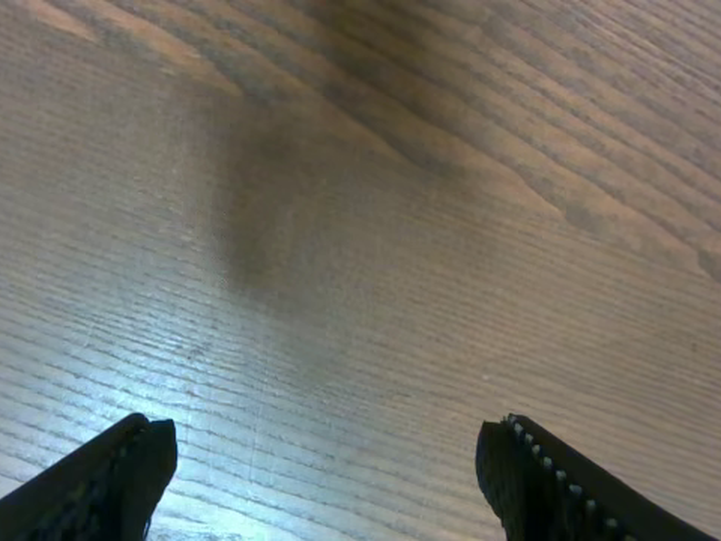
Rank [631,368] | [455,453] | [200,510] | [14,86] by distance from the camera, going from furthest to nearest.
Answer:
1. [631,368]
2. [455,453]
3. [200,510]
4. [14,86]

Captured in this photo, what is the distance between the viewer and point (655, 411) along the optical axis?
261 mm

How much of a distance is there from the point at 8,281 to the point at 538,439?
0.198 meters

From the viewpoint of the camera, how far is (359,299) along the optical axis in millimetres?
219

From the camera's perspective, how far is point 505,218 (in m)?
0.234

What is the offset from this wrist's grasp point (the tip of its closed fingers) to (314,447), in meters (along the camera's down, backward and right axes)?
(0.045, -0.123, -0.014)

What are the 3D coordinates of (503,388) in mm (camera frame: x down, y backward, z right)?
(57, -239, 68)

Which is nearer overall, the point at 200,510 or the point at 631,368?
the point at 200,510

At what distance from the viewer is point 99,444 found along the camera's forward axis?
7.7cm

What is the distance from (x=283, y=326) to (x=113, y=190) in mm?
90

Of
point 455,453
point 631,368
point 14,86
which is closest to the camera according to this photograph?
point 14,86

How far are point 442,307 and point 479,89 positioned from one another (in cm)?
10.2

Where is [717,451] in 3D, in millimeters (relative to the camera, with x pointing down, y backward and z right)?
(97, -272, 191)

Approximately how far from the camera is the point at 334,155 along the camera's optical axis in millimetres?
213

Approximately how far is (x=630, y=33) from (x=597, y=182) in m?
0.075

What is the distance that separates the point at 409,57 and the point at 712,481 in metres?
0.272

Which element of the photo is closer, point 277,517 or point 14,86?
point 14,86

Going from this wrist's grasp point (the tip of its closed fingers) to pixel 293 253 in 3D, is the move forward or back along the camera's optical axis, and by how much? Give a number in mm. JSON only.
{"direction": "forward", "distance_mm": 116}

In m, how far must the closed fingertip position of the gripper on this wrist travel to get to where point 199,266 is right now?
0.128

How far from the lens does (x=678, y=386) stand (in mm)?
263

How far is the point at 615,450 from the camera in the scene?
256mm

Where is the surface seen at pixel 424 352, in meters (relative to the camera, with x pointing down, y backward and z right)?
(0.038, -0.228, 0.029)

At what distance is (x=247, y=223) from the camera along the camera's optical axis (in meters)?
0.205

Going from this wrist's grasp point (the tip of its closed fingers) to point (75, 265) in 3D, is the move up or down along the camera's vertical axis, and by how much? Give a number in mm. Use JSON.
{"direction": "up", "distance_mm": 36}

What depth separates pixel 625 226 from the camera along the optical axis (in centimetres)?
25.1

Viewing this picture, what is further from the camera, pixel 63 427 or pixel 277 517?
pixel 277 517

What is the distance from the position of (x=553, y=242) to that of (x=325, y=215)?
0.369ft
